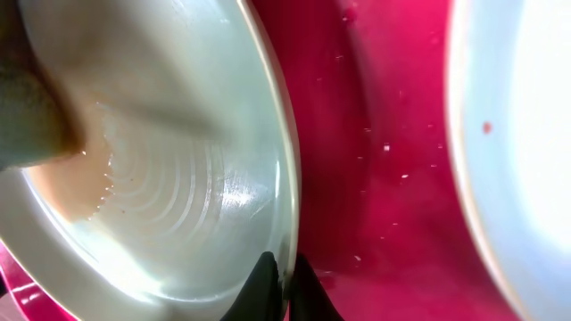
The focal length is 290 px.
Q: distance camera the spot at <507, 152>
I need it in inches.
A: 2.6 inches
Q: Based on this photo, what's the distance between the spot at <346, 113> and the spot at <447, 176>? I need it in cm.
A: 3.0 centimetres
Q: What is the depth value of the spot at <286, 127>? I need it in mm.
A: 80 millimetres
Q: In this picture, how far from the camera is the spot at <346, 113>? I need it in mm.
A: 78 millimetres
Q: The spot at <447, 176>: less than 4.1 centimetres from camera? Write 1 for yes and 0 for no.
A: 0
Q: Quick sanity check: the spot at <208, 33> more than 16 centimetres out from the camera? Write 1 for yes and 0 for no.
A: 0
